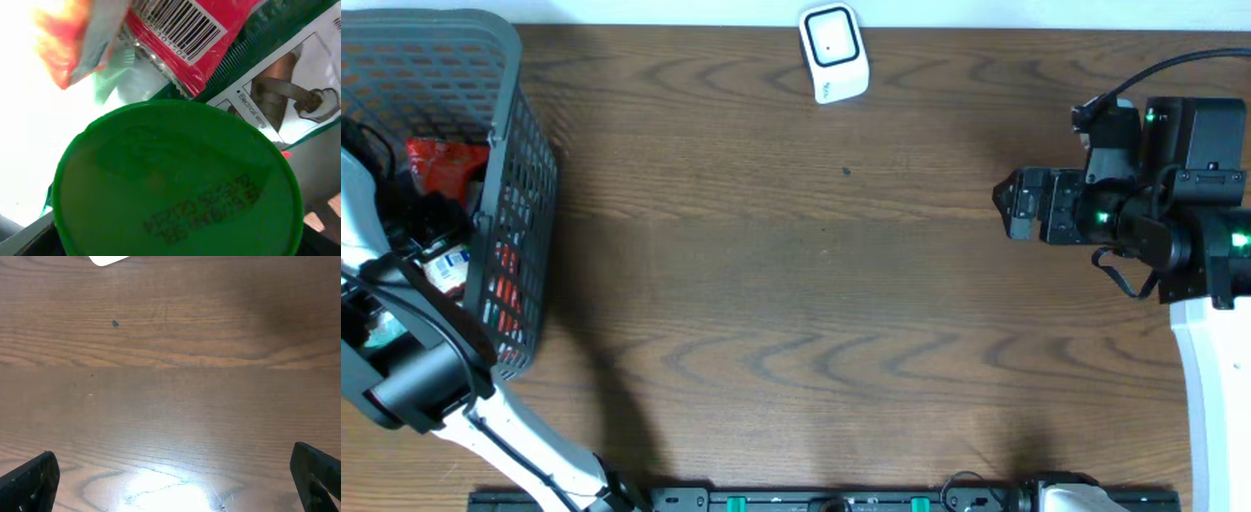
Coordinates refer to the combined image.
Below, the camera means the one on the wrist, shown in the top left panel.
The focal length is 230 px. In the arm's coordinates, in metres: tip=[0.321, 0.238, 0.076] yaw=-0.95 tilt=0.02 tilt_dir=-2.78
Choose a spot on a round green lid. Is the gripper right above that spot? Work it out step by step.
Round green lid: at (178, 186)
Spot straight below the gripper: (164, 173)
Error right in the picture: about 0.005 m
Error up in the picture: about 0.029 m, ignoring height (the point only appears below the landing spot because of the viewpoint)
Picture right, in the arm's axes = (cos(yaw), sin(yaw)) = (cos(-0.95), sin(-0.95)) = (0.582, -0.813)
Picture up, in the arm's axes = (-sin(yaw), cos(yaw)) = (0.813, 0.582)
Move = error right * picture right + error up * picture up = 0.005 * (0.582, -0.813) + 0.029 * (0.813, 0.582) = (0.026, 0.013) m
Target = tip + move = (0.321, 0.238) + (0.026, 0.013) = (0.347, 0.251) m
Length of the move = sqrt(0.026^2 + 0.013^2) = 0.029 m
Lined up (within 0.02 m)? 0.029 >= 0.02, so no
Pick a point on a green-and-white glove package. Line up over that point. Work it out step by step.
Green-and-white glove package: at (306, 78)
Spot straight below the gripper: (164, 173)
Error right in the picture: about 0.069 m
Error up in the picture: about 0.044 m
Picture right, in the arm's axes = (cos(yaw), sin(yaw)) = (cos(-0.95), sin(-0.95)) = (0.582, -0.813)
Picture up, in the arm's axes = (-sin(yaw), cos(yaw)) = (0.813, 0.582)
Move = error right * picture right + error up * picture up = 0.069 * (0.582, -0.813) + 0.044 * (0.813, 0.582) = (0.076, -0.030) m
Target = tip + move = (0.321, 0.238) + (0.076, -0.030) = (0.397, 0.208) m
Length of the move = sqrt(0.076^2 + (-0.030)^2) = 0.082 m
Lined up before the move (within 0.02 m)? 0.082 >= 0.02, so no
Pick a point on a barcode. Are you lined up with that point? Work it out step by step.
Barcode: at (181, 25)
Spot straight below the gripper: (164, 173)
Error right in the picture: about 0.006 m
Error up in the picture: about 0.068 m
Picture right, in the arm's axes = (cos(yaw), sin(yaw)) = (cos(-0.95), sin(-0.95)) = (0.582, -0.813)
Picture up, in the arm's axes = (-sin(yaw), cos(yaw)) = (0.813, 0.582)
Move = error right * picture right + error up * picture up = 0.006 * (0.582, -0.813) + 0.068 * (0.813, 0.582) = (0.059, 0.035) m
Target = tip + move = (0.321, 0.238) + (0.059, 0.035) = (0.380, 0.273) m
Length of the move = sqrt(0.059^2 + 0.035^2) = 0.069 m
Lined up (within 0.02 m)? 0.069 >= 0.02, so no
